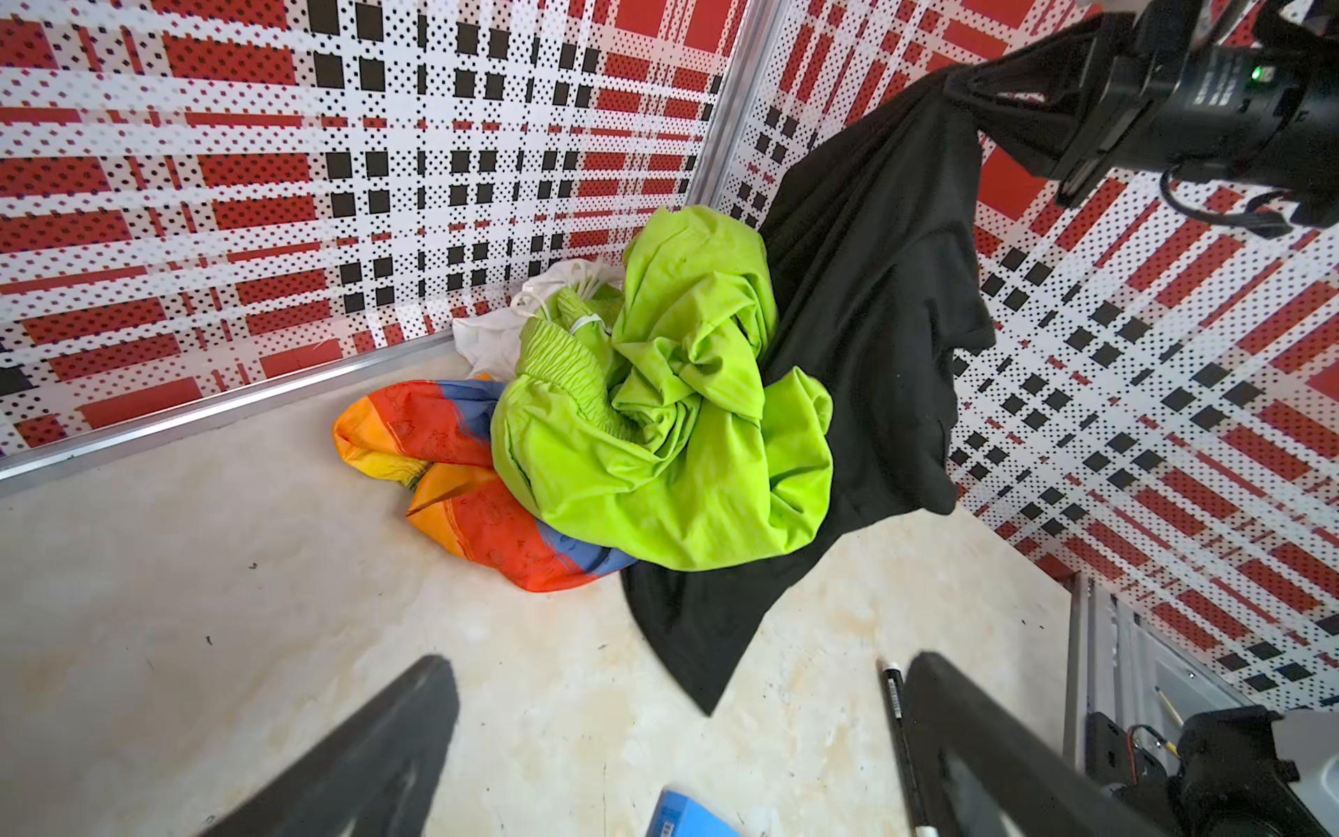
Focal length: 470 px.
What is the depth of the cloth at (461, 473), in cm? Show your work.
True size ≈ 19.9 cm
Endpoints: (395, 384), (548, 590)
Size in pixels = √((548 - 395)² + (590 - 384)²) = 257 px
Depth = focal length · true size / size in pixels = 470 · 19.9 / 257 = 36.4 cm
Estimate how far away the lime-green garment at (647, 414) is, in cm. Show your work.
True size ≈ 19.8 cm
Endpoints: (502, 478), (757, 367)
Size in pixels = √((757 - 502)² + (478 - 367)²) = 278 px
Depth = focal length · true size / size in pixels = 470 · 19.8 / 278 = 33.5 cm
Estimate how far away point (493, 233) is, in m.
0.55
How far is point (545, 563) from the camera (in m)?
0.36
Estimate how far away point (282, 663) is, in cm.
29.8
